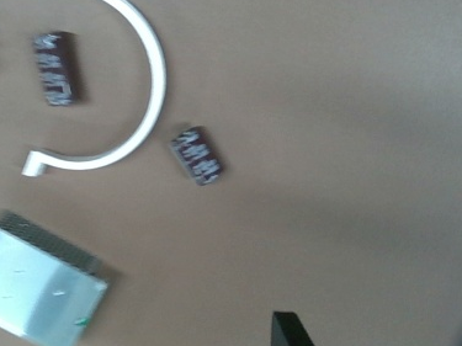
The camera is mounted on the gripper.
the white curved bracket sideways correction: Left by 10.0cm
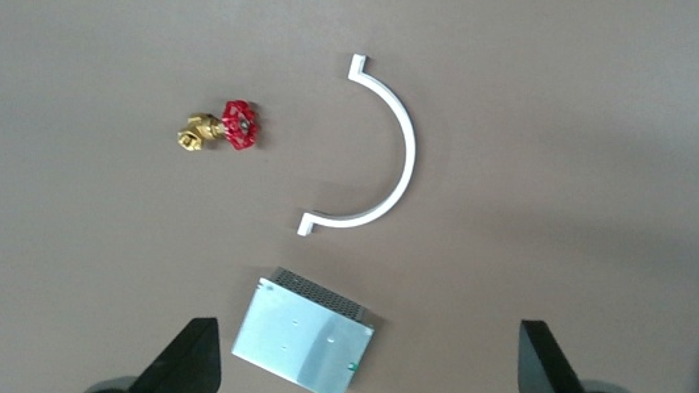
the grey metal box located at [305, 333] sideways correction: Left by 9.2cm
